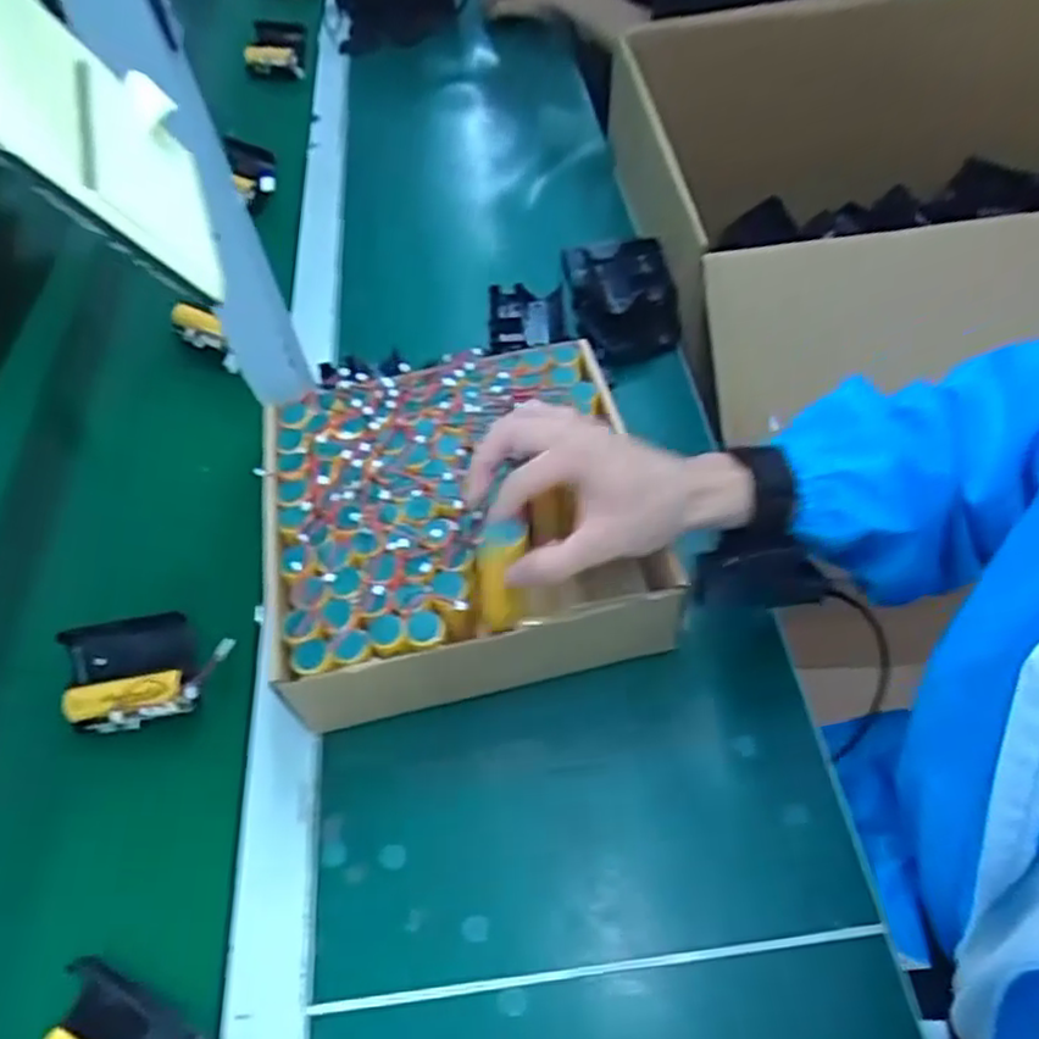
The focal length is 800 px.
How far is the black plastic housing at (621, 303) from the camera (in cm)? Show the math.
Edges: (609, 242), (639, 363)
True size ≈ 10.9 cm
Apparent size = sqrt((639 - 609)^2 + (363 - 242)^2) = 125 px
Distance from the camera = focal length * true size / apparent size = 800 * 10.9 / 125 = 69.8 cm
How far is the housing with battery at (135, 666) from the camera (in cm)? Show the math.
Edges: (70, 670), (235, 644)
True size ≈ 10.6 cm
Apparent size = sqrt((235 - 70)^2 + (670 - 644)^2) = 167 px
Distance from the camera = focal length * true size / apparent size = 800 * 10.6 / 167 = 50.8 cm
